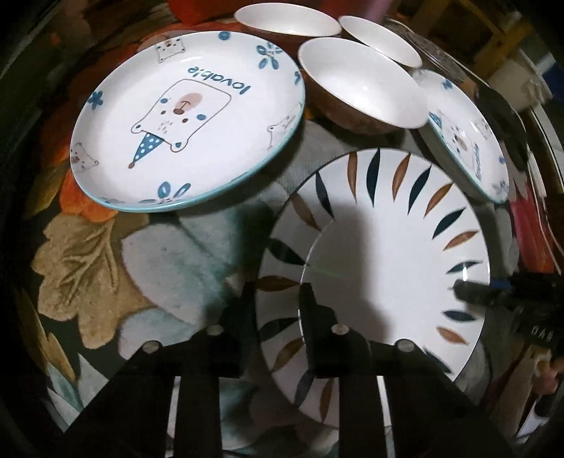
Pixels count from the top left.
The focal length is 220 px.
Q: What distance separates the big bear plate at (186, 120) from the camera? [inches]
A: 5.7
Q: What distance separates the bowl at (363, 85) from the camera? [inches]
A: 6.2
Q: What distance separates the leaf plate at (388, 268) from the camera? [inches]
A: 5.7
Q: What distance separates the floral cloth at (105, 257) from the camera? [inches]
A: 4.9
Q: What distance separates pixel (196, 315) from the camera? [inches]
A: 5.0
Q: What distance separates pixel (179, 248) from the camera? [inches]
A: 5.3
